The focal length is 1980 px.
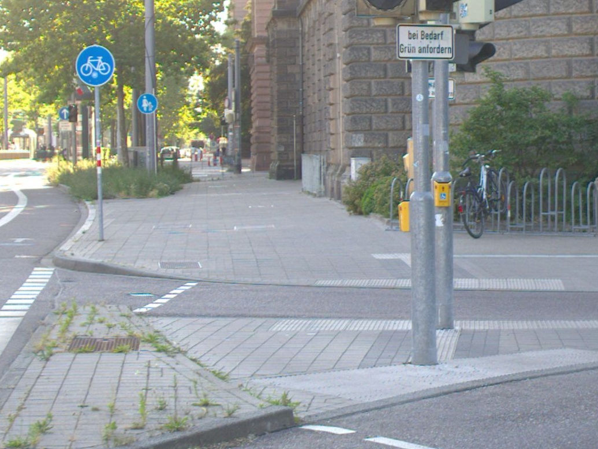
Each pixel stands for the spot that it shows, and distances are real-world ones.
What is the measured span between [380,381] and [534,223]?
59.7 feet

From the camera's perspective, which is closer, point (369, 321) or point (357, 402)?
point (357, 402)

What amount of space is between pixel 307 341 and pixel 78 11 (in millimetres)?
57862

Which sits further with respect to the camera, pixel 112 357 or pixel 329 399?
pixel 112 357

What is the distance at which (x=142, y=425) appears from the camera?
9.88 meters

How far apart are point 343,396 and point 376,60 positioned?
28.2 m

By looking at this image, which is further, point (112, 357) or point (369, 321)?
point (369, 321)

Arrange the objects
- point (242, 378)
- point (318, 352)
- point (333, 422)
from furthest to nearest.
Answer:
point (318, 352)
point (242, 378)
point (333, 422)

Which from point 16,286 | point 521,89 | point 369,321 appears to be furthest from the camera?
point 521,89

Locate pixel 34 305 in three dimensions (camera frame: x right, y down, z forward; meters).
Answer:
(-2.51, 0.77, 18.82)

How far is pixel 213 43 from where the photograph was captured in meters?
74.1

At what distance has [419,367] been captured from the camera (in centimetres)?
1322

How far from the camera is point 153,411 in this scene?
10269 millimetres

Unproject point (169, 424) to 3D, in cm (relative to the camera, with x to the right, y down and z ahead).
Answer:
(-65, 100, 997)

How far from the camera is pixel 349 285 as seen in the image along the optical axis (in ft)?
72.3

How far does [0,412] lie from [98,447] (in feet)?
6.84

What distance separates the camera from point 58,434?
948 centimetres

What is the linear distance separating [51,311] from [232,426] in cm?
844

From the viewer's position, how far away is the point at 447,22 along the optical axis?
12.6 meters

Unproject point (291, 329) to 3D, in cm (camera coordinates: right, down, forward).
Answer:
(-6, 85, 1607)

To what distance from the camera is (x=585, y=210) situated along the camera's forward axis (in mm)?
31096

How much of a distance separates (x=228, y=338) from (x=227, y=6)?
56.6m

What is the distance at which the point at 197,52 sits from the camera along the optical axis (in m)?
73.0
